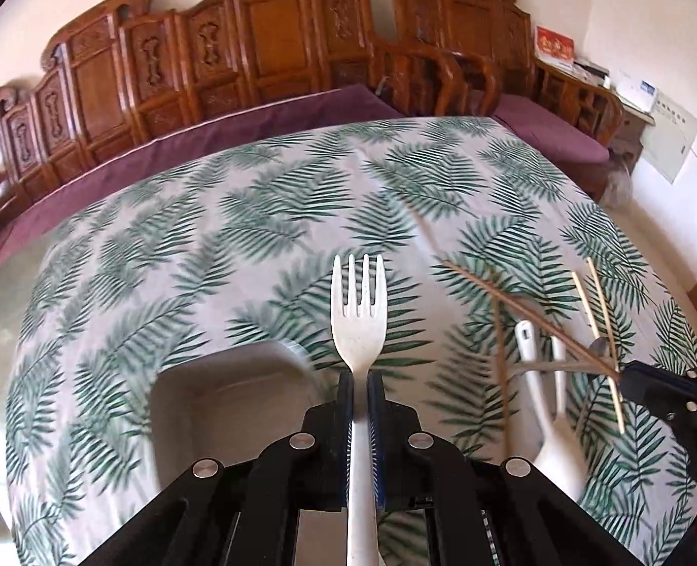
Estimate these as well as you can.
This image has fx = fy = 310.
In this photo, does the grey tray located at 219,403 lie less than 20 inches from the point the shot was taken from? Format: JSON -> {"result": true}
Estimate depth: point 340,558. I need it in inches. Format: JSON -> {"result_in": 6.0}
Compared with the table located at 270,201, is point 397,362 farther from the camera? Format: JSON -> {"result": false}
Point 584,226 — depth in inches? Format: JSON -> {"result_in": 14.1}
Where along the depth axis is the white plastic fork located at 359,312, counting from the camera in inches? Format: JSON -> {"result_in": 5.6}
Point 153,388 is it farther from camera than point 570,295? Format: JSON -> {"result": false}
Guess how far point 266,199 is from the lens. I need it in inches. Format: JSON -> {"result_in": 15.5}
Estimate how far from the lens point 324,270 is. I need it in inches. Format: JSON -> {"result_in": 12.3}
